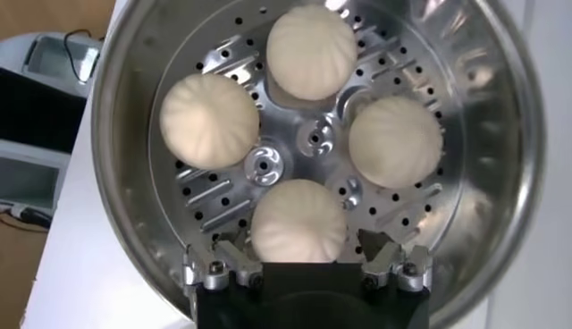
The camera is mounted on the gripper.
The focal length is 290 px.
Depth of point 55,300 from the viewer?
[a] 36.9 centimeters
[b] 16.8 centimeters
a
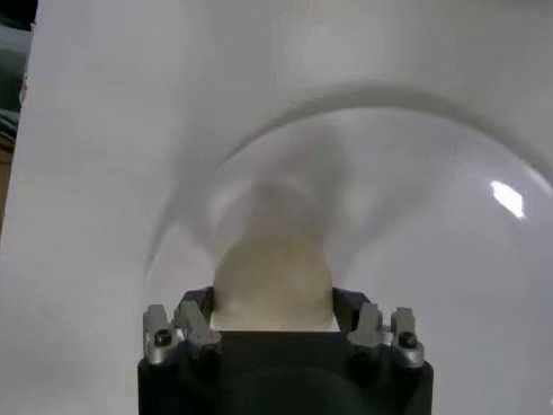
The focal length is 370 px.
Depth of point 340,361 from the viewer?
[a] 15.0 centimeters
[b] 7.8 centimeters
a
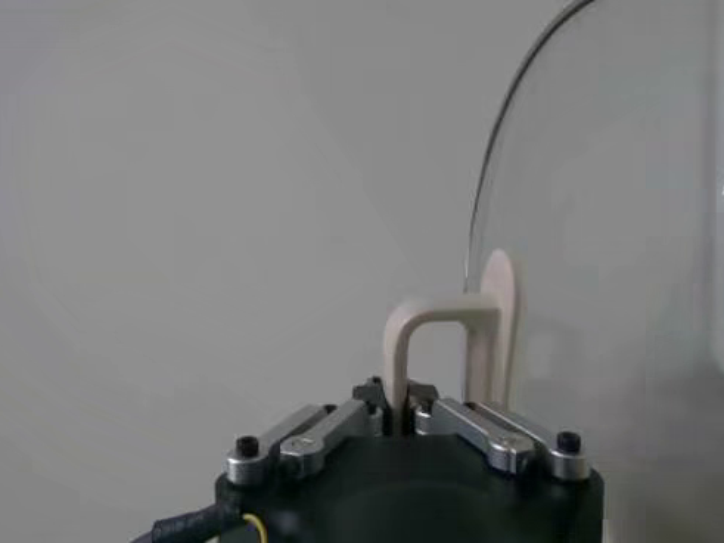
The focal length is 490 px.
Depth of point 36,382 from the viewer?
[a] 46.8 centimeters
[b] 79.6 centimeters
b
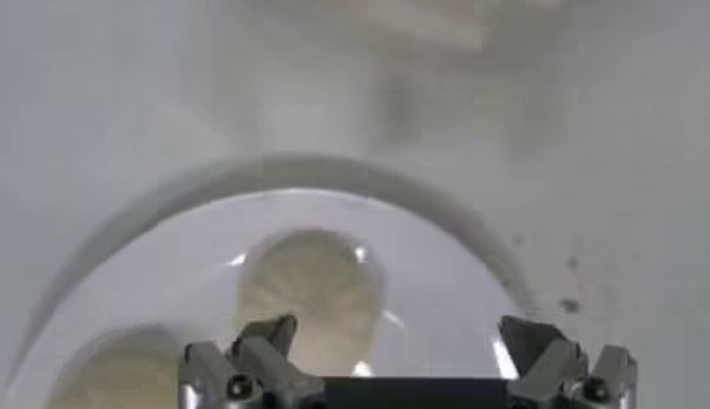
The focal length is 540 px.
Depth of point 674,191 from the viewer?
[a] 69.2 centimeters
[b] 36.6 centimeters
b
